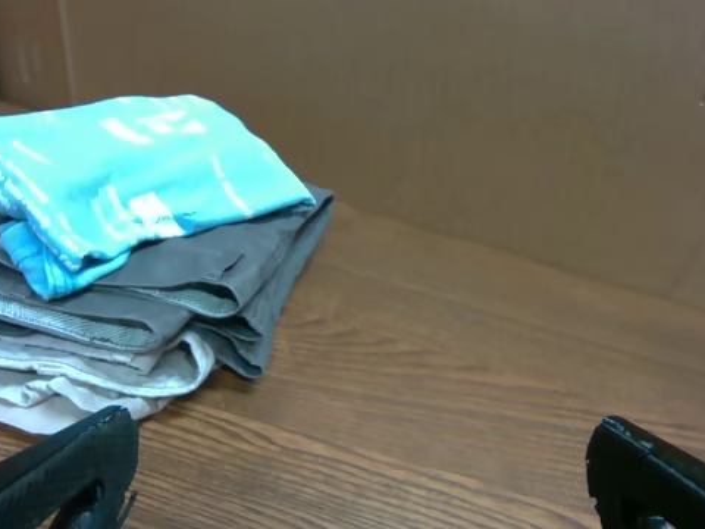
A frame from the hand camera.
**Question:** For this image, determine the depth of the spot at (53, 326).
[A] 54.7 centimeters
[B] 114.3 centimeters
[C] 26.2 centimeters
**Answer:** C

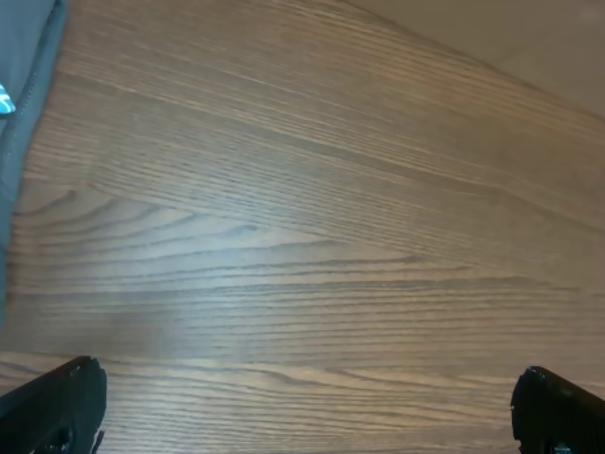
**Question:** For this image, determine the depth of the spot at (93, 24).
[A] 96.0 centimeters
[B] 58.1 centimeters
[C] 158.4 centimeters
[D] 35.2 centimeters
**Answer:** D

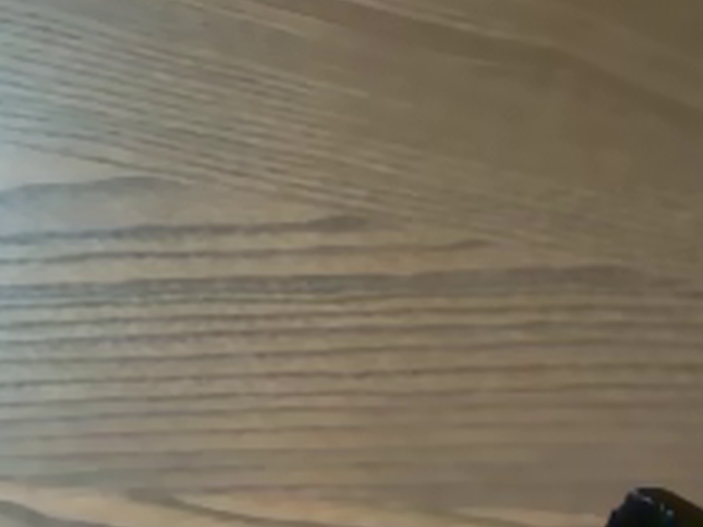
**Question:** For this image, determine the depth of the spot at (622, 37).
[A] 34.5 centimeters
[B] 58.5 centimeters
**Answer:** B

